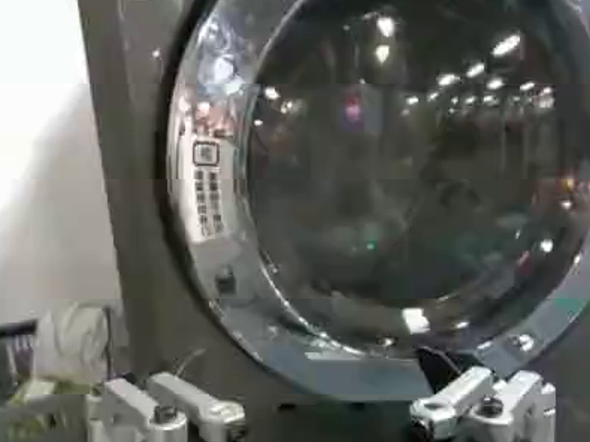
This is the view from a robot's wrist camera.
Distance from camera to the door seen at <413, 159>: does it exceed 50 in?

No

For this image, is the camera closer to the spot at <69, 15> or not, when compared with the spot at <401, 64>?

No

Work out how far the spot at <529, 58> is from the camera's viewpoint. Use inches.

22.0

